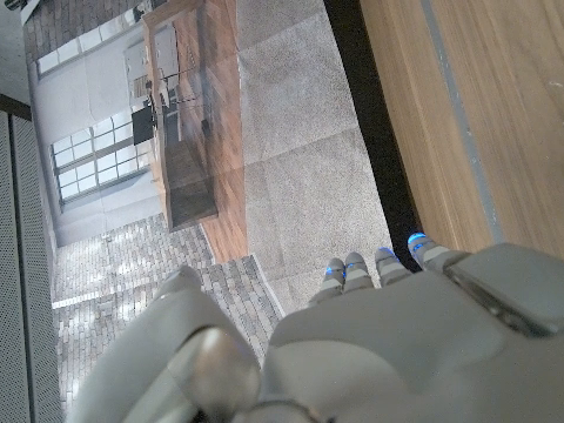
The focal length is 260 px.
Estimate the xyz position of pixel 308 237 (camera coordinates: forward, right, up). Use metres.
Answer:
(0.479, 0.049, -0.046)

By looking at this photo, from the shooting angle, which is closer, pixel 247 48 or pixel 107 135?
pixel 247 48

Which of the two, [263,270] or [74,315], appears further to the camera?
[74,315]

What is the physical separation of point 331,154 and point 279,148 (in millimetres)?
104

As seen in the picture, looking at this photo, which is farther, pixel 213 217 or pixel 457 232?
pixel 213 217

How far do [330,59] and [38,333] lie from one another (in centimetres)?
145.3

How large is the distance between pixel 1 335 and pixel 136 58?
44.15 inches

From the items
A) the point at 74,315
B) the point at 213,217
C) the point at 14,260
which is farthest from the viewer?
the point at 14,260

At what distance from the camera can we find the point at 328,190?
0.479 meters

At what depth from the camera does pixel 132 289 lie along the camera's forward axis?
570 mm

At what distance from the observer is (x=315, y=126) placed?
50.2 cm

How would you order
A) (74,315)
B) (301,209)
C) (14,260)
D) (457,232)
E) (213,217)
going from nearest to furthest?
(457,232) < (301,209) < (213,217) < (74,315) < (14,260)

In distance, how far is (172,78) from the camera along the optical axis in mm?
610

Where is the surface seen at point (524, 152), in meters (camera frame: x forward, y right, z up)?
(0.178, 0.166, 0.037)

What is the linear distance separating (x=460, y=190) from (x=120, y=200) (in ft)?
2.145

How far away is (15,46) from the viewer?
3.530 ft

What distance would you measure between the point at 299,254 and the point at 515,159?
0.341m

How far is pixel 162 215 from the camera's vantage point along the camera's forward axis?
0.571m

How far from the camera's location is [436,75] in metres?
0.282

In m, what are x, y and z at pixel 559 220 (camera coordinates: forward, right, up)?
(0.160, 0.173, -0.005)

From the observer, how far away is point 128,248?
1.919 ft

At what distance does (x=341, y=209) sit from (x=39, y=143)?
798 mm

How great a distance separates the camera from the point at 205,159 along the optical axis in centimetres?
55.9
